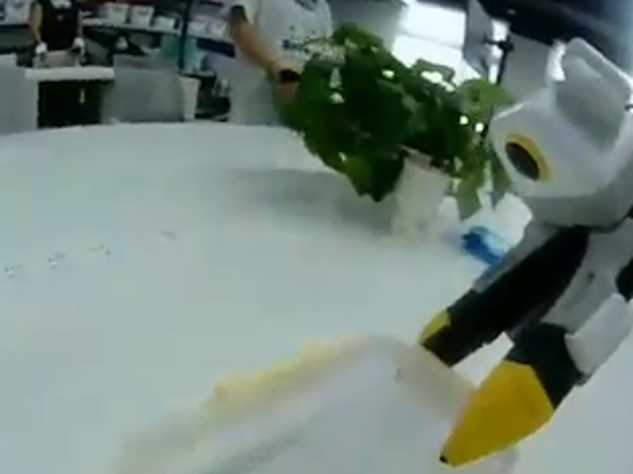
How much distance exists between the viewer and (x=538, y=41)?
403.4 cm

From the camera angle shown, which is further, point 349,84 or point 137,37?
point 137,37

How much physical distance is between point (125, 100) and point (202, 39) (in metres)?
3.092

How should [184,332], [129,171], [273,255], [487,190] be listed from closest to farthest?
[184,332]
[273,255]
[129,171]
[487,190]

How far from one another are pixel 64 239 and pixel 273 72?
1.125 meters

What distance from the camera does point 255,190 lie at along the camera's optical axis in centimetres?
65.9

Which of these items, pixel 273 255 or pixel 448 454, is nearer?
pixel 448 454

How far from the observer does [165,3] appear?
11.378ft

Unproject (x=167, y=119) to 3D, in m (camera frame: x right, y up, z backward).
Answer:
(-0.779, 0.679, -2.234)

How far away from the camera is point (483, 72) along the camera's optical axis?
2033 mm

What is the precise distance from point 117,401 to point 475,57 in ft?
7.116

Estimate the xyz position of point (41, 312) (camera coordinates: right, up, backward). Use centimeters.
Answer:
(-20.0, -4.9, -26.7)

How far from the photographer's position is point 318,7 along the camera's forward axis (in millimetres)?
1480

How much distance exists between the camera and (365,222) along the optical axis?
658mm

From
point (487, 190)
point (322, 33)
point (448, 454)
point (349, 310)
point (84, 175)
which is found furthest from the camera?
point (322, 33)

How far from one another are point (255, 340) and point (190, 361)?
58 millimetres

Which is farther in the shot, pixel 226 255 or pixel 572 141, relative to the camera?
pixel 226 255

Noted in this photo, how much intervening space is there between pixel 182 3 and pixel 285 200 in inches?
147.92

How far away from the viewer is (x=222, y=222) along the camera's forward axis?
1.667 ft

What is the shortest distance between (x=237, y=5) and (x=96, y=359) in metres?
1.437

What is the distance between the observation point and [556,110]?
0.560 ft

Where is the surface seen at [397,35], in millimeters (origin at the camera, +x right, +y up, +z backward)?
(1127, 2586, -5038)

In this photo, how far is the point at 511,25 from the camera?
4.131 m
